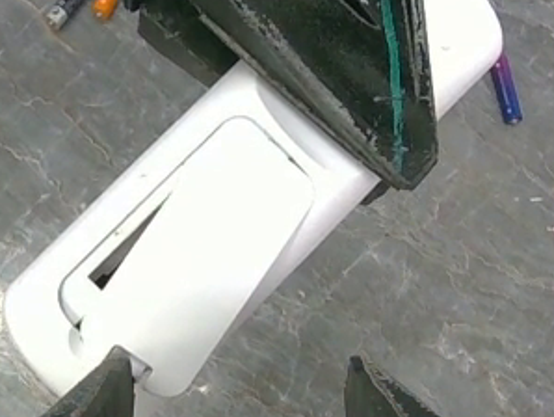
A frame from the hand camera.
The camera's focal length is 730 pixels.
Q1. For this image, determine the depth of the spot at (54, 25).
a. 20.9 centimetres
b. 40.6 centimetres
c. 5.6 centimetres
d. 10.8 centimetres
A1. b

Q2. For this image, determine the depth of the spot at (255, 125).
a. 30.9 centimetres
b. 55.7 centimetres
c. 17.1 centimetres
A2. c

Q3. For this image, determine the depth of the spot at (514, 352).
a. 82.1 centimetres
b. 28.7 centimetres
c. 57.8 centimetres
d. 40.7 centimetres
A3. d

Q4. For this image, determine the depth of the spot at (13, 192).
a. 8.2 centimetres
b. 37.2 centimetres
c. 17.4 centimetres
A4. b

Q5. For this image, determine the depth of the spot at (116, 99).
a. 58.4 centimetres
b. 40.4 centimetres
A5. b

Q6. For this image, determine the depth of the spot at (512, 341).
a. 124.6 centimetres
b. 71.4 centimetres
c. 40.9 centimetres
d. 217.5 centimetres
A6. c

